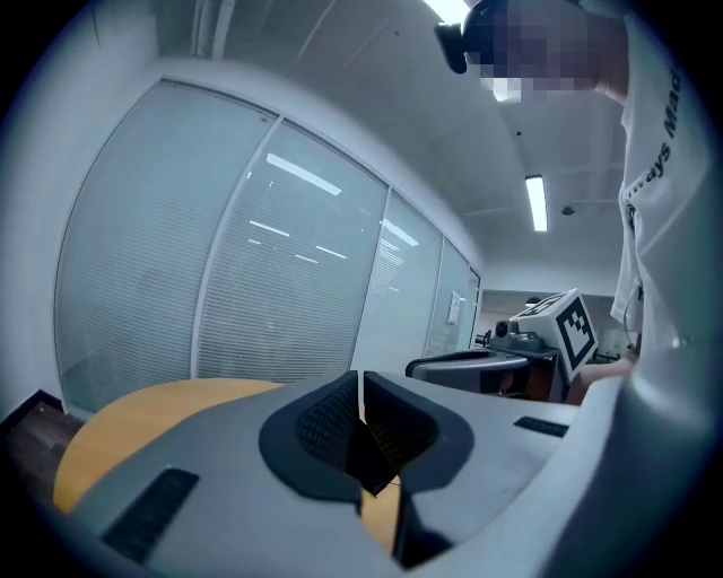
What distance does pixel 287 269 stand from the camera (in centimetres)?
105.5

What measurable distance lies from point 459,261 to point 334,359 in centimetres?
243.3

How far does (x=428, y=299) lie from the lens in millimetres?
2038

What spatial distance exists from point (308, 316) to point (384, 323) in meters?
0.746

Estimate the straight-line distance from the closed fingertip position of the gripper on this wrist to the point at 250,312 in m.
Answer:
1.066

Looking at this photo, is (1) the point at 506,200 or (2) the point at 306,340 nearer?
(2) the point at 306,340

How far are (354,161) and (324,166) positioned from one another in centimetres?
31.7

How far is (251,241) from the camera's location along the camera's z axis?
2.985ft

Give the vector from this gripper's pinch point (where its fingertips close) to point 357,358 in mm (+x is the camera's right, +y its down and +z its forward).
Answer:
(-38, 545, 1308)

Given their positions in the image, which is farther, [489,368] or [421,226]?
[421,226]

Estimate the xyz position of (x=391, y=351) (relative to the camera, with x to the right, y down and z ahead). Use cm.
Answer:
(31.1, 63.6, 167.1)

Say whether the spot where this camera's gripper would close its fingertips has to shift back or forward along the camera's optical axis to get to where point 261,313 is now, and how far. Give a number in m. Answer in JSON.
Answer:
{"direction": "forward", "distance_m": 0.859}

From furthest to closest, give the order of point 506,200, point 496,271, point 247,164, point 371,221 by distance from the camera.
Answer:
1. point 496,271
2. point 506,200
3. point 371,221
4. point 247,164

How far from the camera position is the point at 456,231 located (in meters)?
2.456

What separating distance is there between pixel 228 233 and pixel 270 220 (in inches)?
10.49

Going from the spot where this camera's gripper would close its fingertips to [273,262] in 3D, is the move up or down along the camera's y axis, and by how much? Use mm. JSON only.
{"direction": "up", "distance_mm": 224}

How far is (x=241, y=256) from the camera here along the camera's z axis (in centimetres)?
88.1

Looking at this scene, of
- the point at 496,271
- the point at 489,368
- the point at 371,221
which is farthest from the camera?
the point at 496,271

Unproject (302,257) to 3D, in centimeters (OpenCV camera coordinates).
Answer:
(-39.7, -21.4, 110.9)

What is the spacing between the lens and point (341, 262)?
129.4 cm

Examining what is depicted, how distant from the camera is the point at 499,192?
83.46 inches

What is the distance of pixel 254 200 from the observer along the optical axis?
2.932ft

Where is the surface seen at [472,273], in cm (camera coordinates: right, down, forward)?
(221.8, -31.4, 303.5)

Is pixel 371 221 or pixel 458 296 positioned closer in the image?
pixel 371 221

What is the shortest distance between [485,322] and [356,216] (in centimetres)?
421.0

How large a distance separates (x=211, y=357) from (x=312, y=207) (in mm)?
1179

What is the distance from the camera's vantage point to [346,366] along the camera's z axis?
1.352 metres
